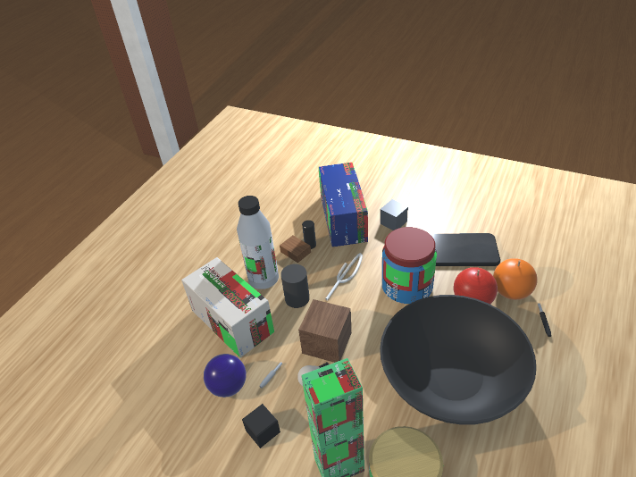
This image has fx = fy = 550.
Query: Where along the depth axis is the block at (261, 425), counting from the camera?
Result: 68.3 centimeters
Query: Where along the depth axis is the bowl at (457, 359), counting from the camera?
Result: 76.5 centimeters
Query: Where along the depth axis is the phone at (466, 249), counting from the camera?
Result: 91.0 centimeters
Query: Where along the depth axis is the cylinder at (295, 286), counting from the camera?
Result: 82.1 centimeters
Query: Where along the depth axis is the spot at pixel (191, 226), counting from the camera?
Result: 101.2 centimeters
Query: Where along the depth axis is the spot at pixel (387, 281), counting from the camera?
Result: 83.3 centimeters
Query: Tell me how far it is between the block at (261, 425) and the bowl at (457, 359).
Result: 28.3 centimeters
